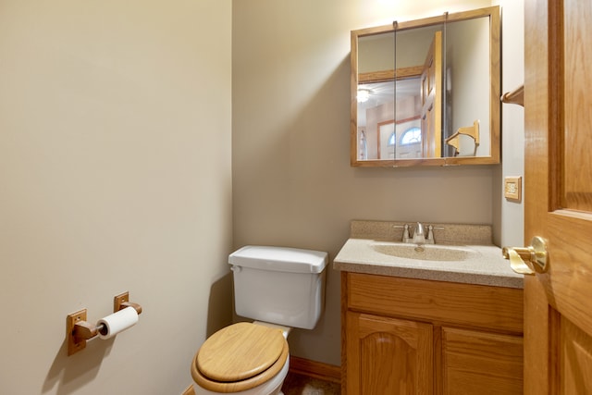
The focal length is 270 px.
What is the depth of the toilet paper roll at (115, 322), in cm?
91.1
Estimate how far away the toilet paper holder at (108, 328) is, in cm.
87.5
